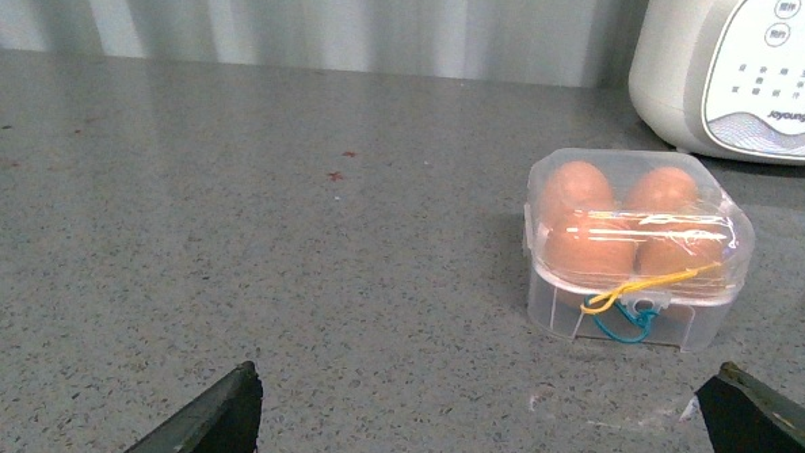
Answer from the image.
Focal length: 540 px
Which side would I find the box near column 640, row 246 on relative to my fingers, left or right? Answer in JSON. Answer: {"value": "right"}
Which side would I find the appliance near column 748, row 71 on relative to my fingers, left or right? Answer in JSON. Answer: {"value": "right"}
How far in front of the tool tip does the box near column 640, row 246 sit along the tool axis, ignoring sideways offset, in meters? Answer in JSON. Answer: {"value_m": 0.143}
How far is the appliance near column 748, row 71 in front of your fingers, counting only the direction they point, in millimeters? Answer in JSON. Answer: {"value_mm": 360}
